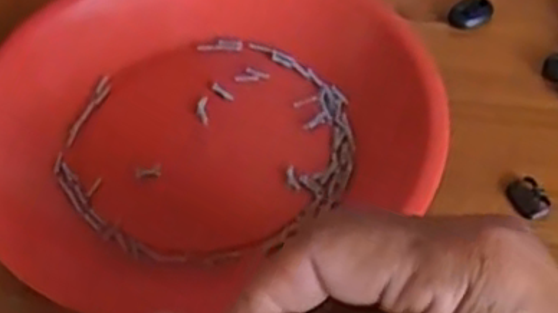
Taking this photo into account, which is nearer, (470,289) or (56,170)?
(470,289)

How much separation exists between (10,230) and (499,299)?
0.202 metres

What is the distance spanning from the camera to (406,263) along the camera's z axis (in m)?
0.214

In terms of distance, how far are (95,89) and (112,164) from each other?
4.6cm

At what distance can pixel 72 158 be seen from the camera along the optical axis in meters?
0.373

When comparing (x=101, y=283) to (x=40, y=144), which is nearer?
(x=101, y=283)

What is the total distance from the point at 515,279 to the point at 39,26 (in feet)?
0.874

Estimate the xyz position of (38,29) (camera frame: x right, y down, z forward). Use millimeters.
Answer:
(-111, -59, 396)

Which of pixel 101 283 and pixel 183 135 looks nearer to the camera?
pixel 101 283

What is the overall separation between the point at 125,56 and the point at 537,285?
25.3 centimetres

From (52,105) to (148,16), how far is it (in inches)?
2.50

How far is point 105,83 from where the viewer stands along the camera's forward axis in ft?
1.312

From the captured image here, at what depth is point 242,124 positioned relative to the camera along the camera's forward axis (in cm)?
38.3

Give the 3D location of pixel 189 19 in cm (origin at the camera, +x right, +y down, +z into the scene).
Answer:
(-4.3, -6.5, 41.2)

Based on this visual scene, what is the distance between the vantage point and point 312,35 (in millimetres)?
401

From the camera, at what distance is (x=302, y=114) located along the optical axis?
38.5 cm

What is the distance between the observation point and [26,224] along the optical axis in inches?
13.36

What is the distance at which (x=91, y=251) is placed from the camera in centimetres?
34.2

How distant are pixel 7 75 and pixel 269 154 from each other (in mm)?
122

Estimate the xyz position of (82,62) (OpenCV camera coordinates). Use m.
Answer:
(-0.091, -0.044, 0.402)

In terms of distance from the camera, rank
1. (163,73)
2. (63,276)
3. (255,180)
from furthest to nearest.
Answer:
(163,73), (255,180), (63,276)

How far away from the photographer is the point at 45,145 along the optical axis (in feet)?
1.226

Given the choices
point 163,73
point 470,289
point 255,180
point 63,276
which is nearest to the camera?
point 470,289
